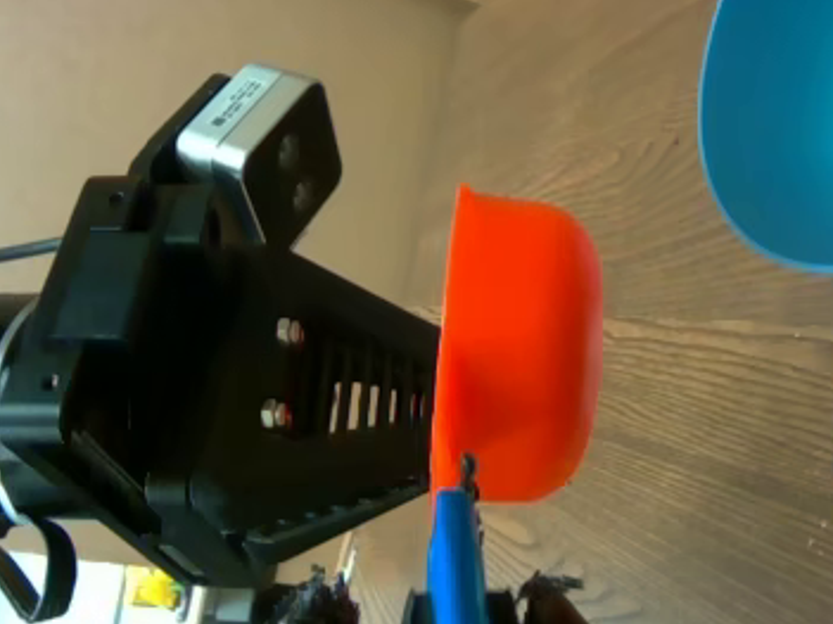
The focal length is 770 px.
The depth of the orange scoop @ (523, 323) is 13 cm.
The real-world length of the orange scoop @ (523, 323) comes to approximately 6 cm.
